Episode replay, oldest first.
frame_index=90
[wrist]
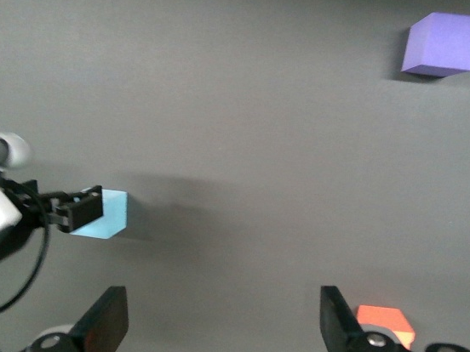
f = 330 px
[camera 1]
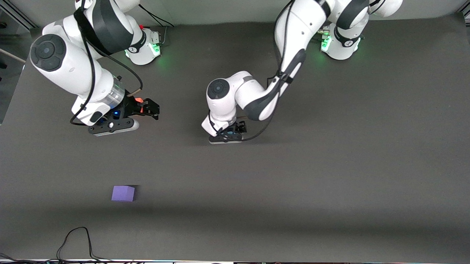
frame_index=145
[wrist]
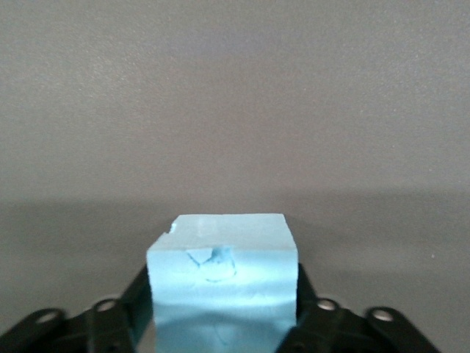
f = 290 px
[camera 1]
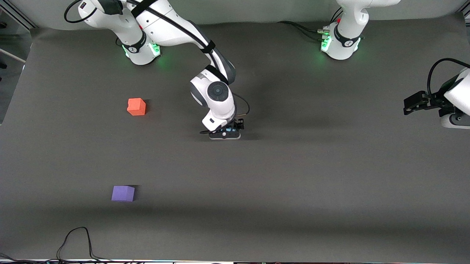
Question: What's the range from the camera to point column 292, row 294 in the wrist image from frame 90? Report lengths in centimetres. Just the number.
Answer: 51.8

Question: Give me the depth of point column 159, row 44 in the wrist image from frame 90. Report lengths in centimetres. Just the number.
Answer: 47.9

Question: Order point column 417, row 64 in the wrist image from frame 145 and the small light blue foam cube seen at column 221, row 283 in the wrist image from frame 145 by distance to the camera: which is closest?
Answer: small light blue foam cube seen at column 221, row 283 in the wrist image from frame 145

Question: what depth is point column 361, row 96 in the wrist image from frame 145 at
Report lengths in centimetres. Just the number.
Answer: 15.9

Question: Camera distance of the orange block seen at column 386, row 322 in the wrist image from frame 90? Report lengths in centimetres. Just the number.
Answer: 47.1

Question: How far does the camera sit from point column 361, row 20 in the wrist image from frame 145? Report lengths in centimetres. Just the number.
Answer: 15.3

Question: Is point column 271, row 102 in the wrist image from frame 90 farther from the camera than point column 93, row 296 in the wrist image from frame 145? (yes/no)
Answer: Yes.

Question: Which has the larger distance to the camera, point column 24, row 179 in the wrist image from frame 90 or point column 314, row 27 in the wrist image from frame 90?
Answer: point column 24, row 179 in the wrist image from frame 90

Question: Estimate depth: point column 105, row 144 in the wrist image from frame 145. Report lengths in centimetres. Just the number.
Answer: 16.5

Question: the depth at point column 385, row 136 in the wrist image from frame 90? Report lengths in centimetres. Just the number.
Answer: 46.5

